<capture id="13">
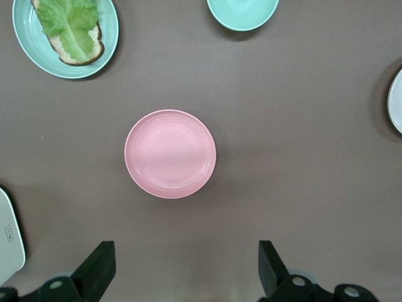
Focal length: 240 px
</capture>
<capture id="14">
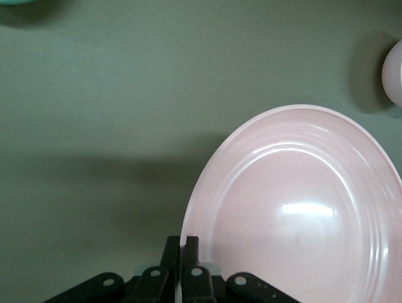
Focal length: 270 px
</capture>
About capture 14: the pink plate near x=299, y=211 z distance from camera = 18.7 cm
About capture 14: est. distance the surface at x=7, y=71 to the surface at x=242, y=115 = 28.8 cm
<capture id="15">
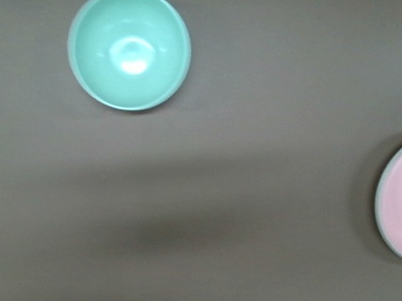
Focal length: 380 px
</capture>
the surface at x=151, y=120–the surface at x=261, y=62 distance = 16.1 cm
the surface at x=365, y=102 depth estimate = 52.3 cm
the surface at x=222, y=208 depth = 51.6 cm
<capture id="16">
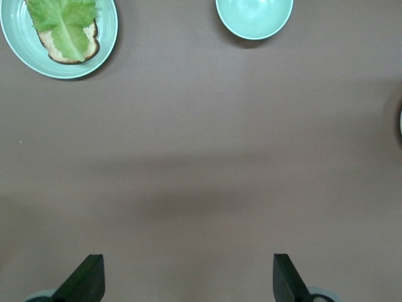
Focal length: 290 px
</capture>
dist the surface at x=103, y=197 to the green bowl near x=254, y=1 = 47.8 cm
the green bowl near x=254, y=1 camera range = 52.0 cm
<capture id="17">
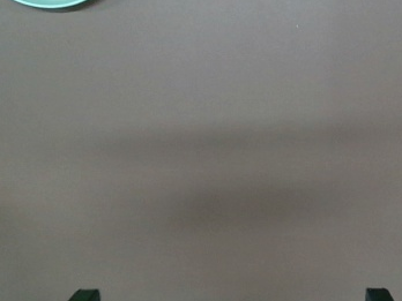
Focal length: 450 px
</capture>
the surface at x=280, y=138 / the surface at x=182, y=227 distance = 17.7 cm
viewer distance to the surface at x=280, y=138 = 56.9 cm
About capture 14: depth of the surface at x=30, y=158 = 30.5 cm
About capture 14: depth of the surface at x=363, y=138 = 17.7 cm
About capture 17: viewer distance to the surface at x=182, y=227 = 61.4 cm
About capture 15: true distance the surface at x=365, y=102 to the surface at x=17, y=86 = 45.6 cm
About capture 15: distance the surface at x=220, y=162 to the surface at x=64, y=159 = 20.8 cm
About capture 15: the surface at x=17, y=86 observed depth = 46.9 cm
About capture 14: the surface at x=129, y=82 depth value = 32.6 cm
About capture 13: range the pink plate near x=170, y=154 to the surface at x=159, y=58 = 20.6 cm
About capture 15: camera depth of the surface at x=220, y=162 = 50.9 cm
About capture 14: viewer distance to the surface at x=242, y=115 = 37.7 cm
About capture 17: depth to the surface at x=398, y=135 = 55.3 cm
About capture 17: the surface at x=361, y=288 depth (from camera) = 61.1 cm
